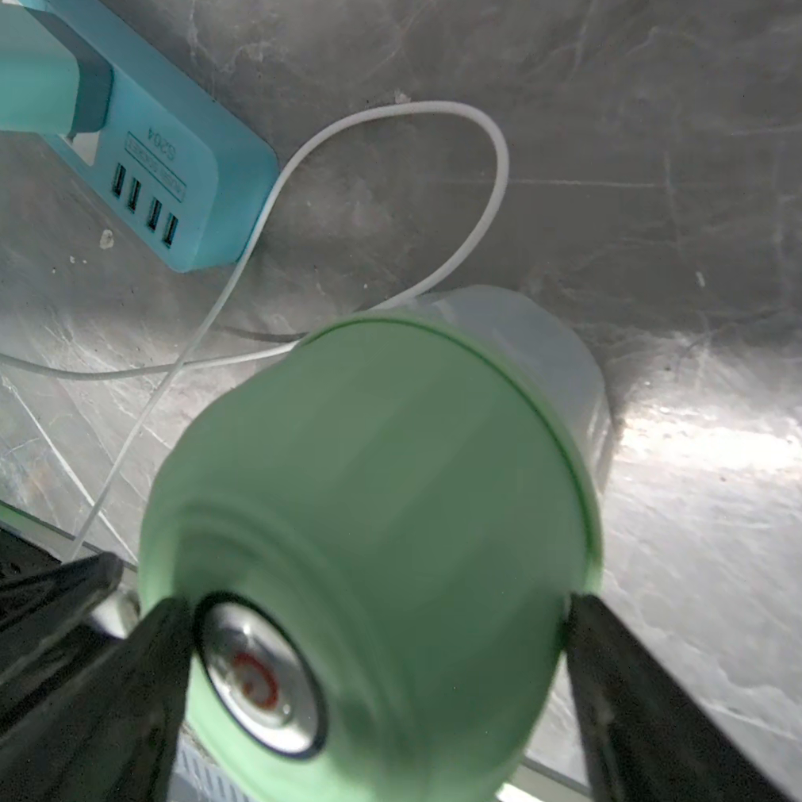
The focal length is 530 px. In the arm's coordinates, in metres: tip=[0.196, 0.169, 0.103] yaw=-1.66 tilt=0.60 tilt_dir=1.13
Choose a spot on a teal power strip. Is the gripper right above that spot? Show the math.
Teal power strip: pixel (183, 170)
Where the gripper would land: (367, 627)
Gap right in the image ≈ -0.118 m
Gap up in the image ≈ 0.072 m
Image right, in the arm's axes = (cos(yaw), sin(yaw)) = (cos(-1.66), sin(-1.66)) = (-0.089, -0.996)
Image up, in the arm's axes = (-sin(yaw), cos(yaw)) = (0.996, -0.089)
Move = gap right * image right + gap up * image up = -0.118 * (-0.089, -0.996) + 0.072 * (0.996, -0.089) = (0.082, 0.111) m
New position = tip + move = (0.196, 0.169) + (0.082, 0.111) = (0.278, 0.280) m
Length of the move = sqrt(0.082^2 + 0.111^2) = 0.138 m
Lined up (within 0.02 m)? 0.138 >= 0.02, so no
